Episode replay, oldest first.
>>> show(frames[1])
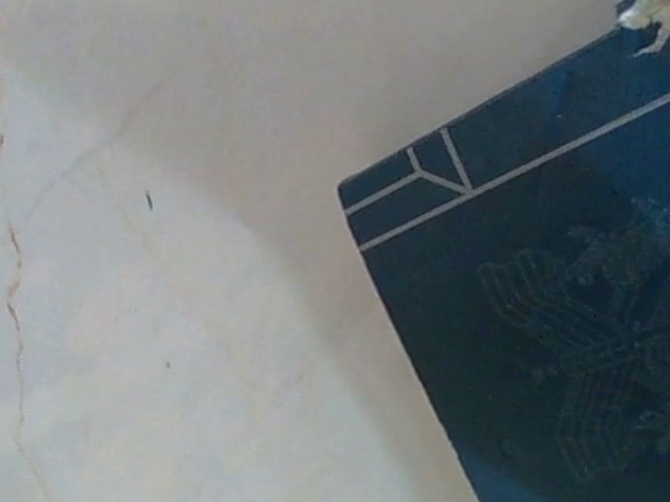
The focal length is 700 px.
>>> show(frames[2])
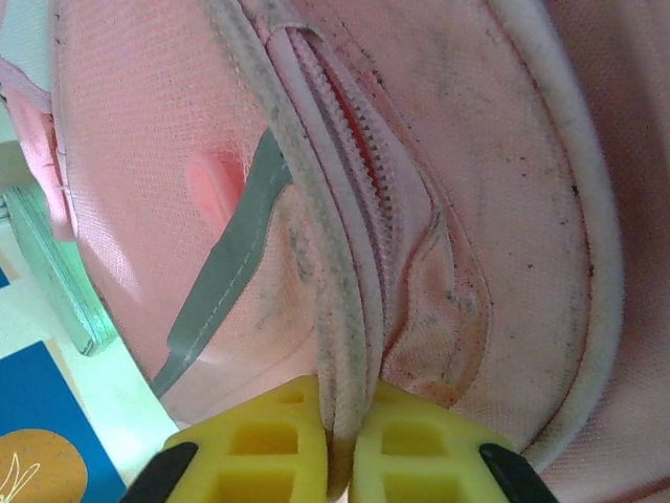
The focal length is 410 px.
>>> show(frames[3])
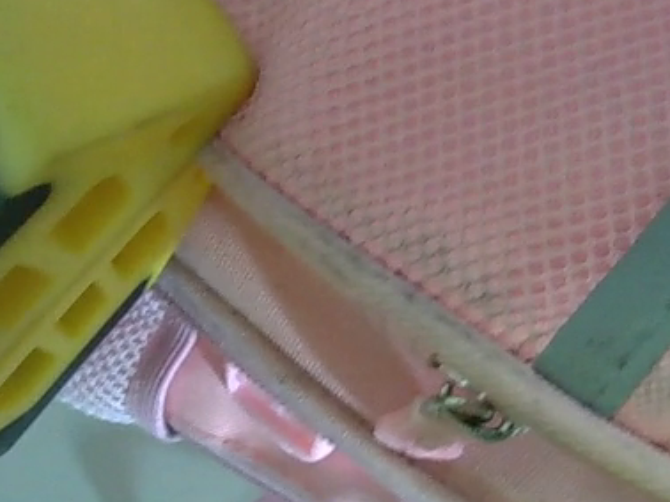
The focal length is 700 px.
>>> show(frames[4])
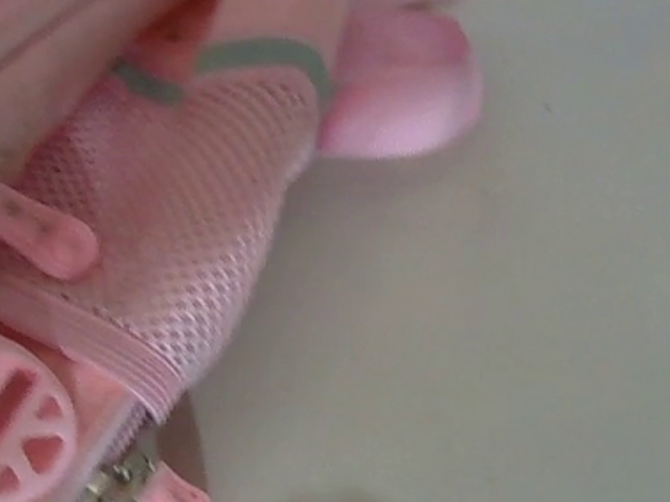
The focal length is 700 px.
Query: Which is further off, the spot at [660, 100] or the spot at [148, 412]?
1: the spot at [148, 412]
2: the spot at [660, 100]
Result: 2
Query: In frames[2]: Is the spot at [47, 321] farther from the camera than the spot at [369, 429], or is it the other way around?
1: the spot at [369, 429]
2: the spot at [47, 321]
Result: 2
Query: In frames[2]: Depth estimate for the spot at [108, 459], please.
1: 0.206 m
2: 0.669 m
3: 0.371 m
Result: 2
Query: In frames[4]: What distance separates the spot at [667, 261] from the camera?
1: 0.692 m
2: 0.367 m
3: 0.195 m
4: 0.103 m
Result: 3
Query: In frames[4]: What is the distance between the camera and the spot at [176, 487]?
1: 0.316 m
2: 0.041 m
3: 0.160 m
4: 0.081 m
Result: 3
